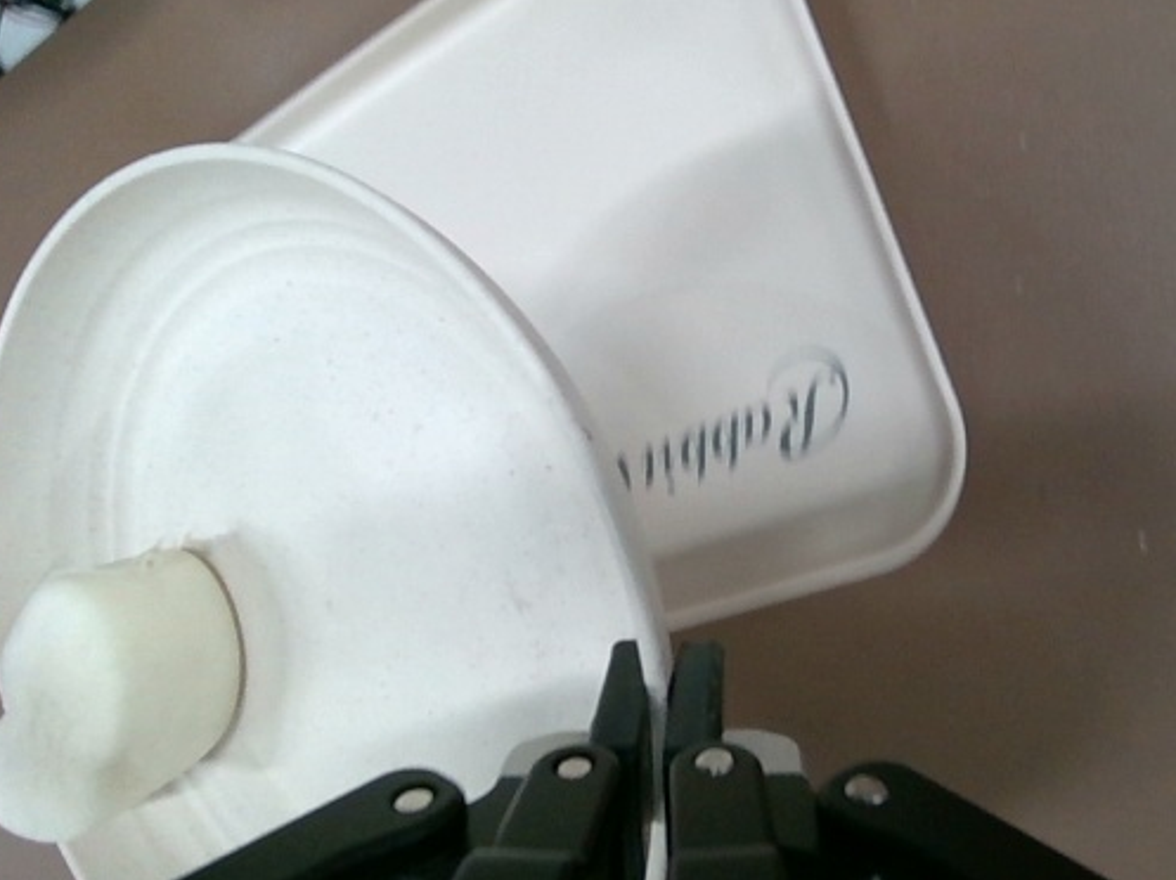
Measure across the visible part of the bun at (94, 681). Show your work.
Physical size: about 4.7 cm
Edges: (45, 583), (150, 792)
Apparent size = sqrt((150 - 45)^2 + (792 - 583)^2) = 234 px
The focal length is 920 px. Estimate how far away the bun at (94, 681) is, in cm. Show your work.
Distance = focal length * physical size / apparent size = 920 * 4.7 / 234 = 18.5 cm
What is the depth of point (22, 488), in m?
0.197
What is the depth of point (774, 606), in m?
0.273
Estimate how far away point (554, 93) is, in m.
0.296
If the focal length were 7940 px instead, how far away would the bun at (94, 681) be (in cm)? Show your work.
Distance = focal length * physical size / apparent size = 7940 * 4.7 / 234 = 159.5 cm
